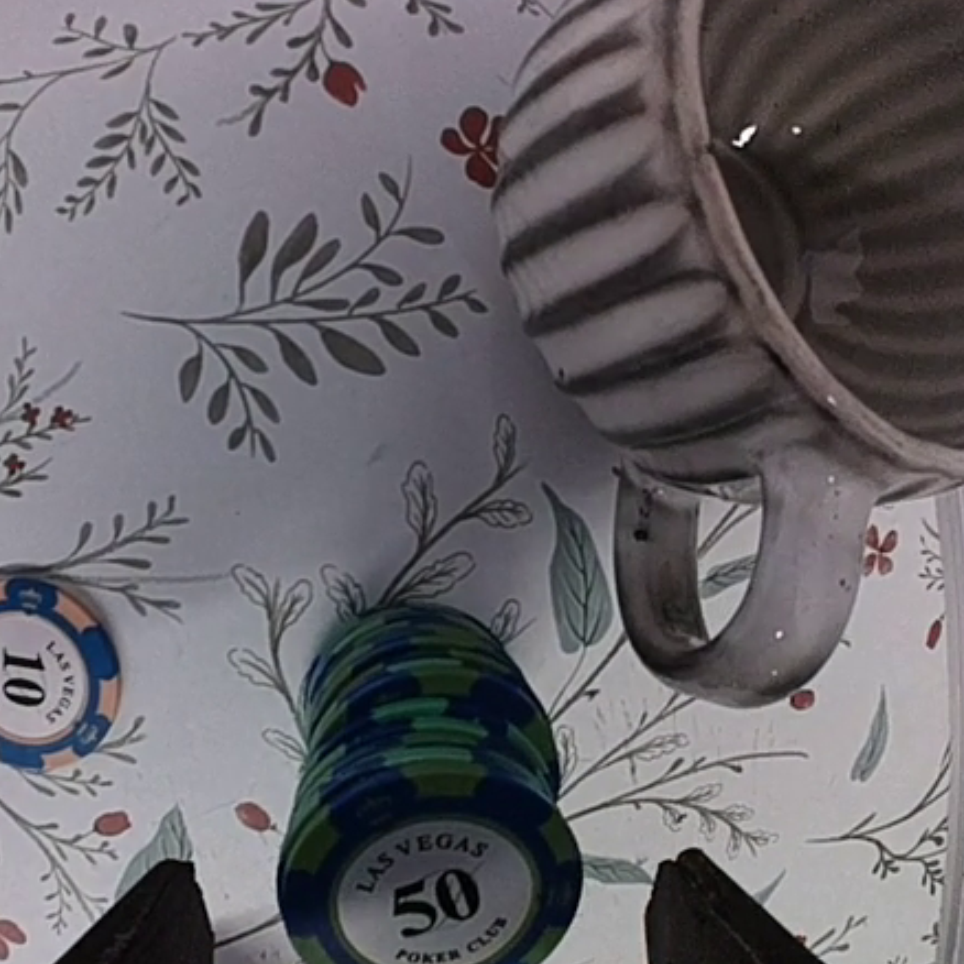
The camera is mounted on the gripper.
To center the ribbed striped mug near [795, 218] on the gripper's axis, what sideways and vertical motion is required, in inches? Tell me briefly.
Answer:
It's 3.3 inches right and 3.3 inches up.
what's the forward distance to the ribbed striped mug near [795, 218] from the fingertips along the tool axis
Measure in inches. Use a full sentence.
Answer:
The forward offset of the ribbed striped mug near [795, 218] from the gripper's fingertips along the tool axis is 3.8 inches.
